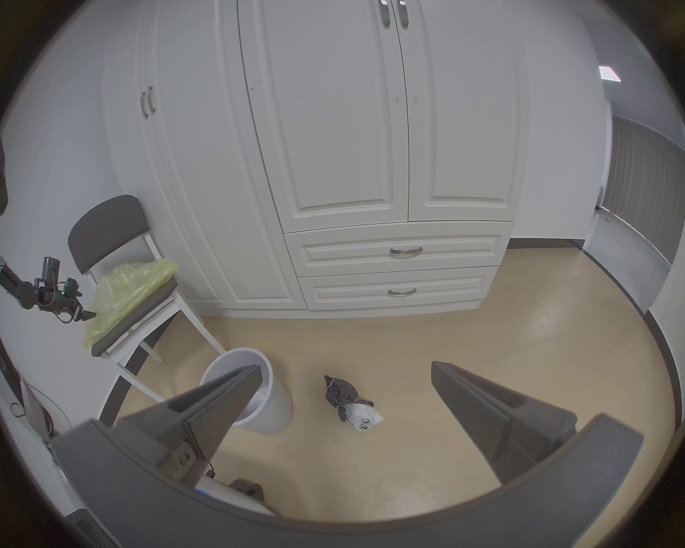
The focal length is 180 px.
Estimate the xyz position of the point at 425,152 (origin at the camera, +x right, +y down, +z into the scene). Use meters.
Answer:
(0.220, -0.320, 0.405)

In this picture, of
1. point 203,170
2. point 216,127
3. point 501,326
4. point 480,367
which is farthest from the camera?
point 501,326

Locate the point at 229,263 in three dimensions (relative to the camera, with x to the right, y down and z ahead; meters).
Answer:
(-0.455, -0.043, 0.678)

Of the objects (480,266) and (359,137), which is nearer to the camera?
(359,137)

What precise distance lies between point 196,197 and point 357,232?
57.4cm

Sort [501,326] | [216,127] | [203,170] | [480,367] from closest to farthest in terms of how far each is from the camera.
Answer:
[216,127], [203,170], [480,367], [501,326]

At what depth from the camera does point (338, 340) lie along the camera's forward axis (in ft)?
2.46

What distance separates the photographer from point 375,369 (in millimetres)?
624

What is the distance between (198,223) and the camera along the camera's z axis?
0.57 m

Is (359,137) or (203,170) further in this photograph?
(203,170)

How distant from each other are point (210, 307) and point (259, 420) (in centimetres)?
76.8

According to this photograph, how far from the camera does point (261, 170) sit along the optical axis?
1.506 feet

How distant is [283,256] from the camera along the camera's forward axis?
0.64m

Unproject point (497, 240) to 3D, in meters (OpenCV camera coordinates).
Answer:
(0.553, -0.120, 0.524)

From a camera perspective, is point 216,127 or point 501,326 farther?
point 501,326

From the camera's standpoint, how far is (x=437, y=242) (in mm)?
558

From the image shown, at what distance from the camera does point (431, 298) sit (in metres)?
0.71

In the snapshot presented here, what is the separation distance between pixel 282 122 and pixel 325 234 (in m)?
0.34

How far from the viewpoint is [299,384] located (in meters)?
0.61

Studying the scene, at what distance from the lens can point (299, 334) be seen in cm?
79.9

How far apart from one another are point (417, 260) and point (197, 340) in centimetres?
113.0

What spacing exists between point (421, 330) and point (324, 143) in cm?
76.0

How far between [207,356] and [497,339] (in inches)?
52.07
